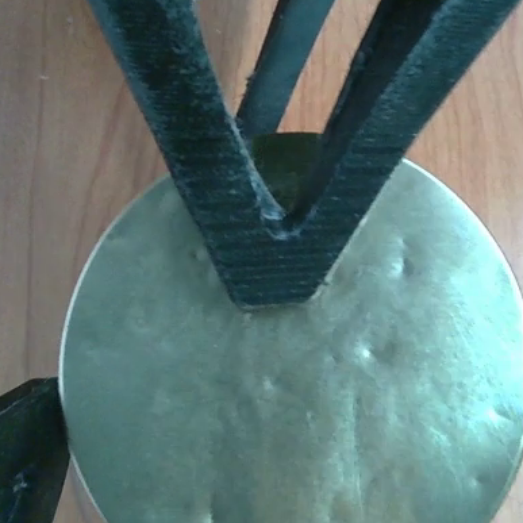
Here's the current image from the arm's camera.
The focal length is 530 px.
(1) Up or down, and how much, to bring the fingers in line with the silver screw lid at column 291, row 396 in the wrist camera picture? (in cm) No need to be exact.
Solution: up 1cm
